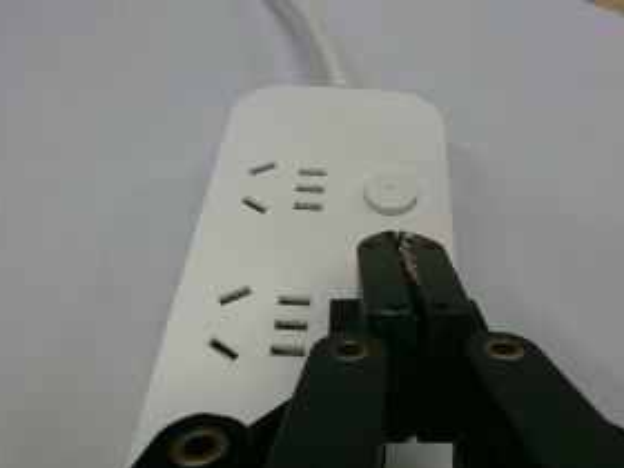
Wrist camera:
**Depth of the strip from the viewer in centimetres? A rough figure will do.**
~12cm

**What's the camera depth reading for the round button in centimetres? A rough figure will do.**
~13cm

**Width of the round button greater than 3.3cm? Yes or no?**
No

